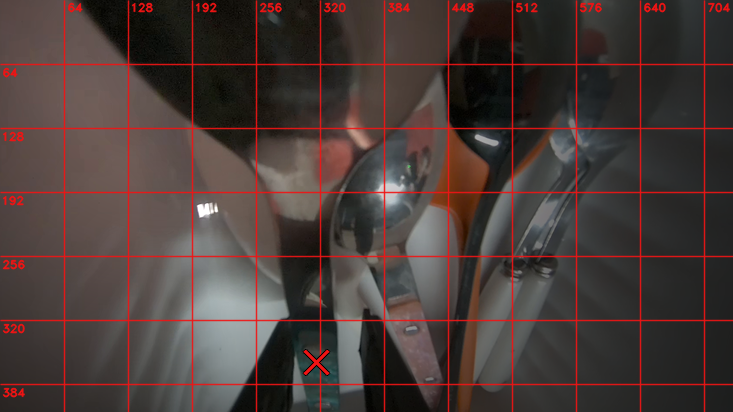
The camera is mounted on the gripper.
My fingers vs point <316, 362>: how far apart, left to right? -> 0.2 in to the left
